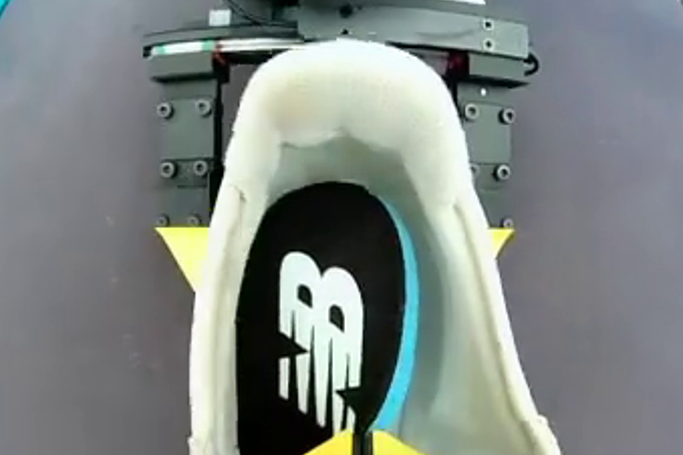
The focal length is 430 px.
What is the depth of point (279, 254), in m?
0.122
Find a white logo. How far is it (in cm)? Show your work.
Position in the image: (313, 298)
Edges: (320, 272), (320, 425)
Size in pixels = 425 - 272 = 153 px
Physical size ≈ 4.4 cm
Depth = focal length · physical size / size in pixels = 430 · 4.4 / 153 = 12.4 cm
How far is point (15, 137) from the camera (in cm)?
17.4
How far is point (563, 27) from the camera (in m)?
0.246
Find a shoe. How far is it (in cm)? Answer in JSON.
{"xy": [349, 238], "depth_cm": 12.3}
